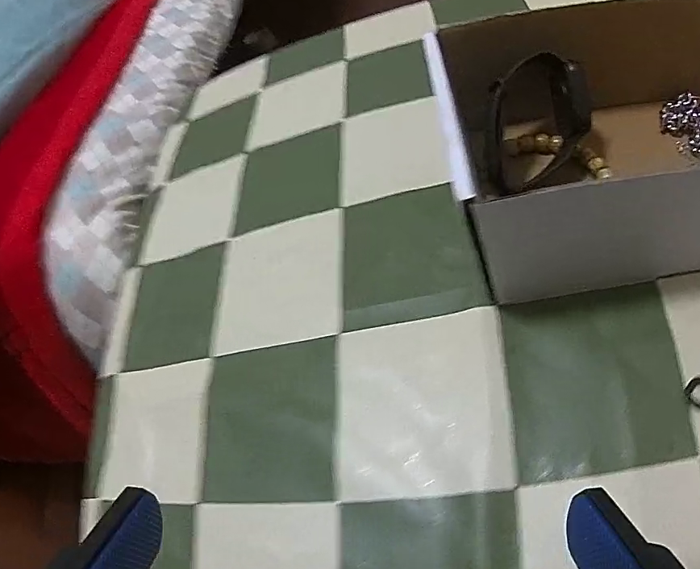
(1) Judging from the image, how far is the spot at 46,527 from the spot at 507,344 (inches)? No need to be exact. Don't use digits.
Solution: Forty-one inches
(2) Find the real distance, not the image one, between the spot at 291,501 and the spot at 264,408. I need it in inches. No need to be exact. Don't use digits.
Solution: Two inches
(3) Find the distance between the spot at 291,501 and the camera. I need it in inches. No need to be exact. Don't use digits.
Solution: Eight inches
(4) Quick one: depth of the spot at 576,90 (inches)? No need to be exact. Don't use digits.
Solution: Eight inches
